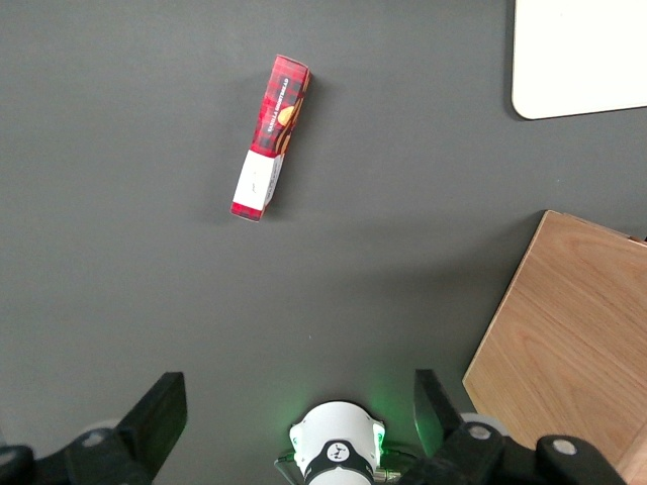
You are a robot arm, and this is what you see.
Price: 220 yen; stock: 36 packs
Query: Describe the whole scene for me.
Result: A gray surface is seen from above, with a narrow red and white carton lying on it. A white item with a rounded corner is at the top right, and a light wooden object is at the right edge. Black gripper parts and a white device with a green glow are along the bottom.
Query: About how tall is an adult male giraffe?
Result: An adult male giraffe is usually about 5 to 5.5 meters tall.
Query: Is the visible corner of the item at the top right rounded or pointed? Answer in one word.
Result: Rounded
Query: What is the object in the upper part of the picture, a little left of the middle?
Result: It is a slim red and white carton with a plaid pattern.
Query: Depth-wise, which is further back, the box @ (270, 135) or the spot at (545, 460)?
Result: the box @ (270, 135)
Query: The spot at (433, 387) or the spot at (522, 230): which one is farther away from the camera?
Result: the spot at (522, 230)
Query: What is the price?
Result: The price is 220 yen.
